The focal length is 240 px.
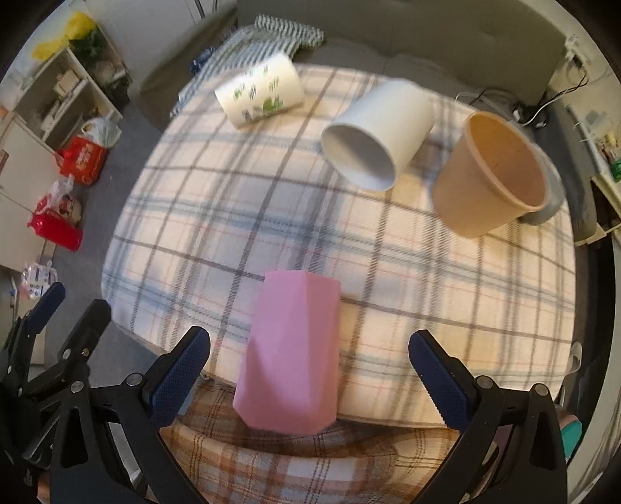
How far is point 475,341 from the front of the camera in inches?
6.55

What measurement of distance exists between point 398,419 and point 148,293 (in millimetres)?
252

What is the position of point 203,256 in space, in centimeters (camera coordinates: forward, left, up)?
(19.7, 9.5, 0.4)

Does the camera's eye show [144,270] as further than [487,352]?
Yes

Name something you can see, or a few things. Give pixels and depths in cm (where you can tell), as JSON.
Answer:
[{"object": "grey cup", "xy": [549, 202]}, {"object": "plaid-covered table", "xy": [272, 217], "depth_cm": 20.3}, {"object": "pink faceted cup", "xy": [293, 353], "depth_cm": 12.2}]

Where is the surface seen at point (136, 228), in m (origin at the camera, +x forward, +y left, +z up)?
(0.208, 0.189, 0.035)

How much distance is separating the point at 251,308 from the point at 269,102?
19.7 cm

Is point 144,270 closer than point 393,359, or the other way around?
point 393,359

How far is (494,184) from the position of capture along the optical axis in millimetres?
111

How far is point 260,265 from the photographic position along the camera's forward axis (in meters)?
0.193

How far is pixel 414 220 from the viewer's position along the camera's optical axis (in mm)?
196

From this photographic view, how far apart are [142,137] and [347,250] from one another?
1.363 m

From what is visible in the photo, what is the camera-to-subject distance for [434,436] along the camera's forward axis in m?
0.148

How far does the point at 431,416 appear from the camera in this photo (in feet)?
0.501

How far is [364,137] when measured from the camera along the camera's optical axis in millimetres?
192

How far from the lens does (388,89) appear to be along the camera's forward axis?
158mm

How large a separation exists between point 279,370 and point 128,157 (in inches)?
53.94

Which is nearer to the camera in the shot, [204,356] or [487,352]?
[204,356]
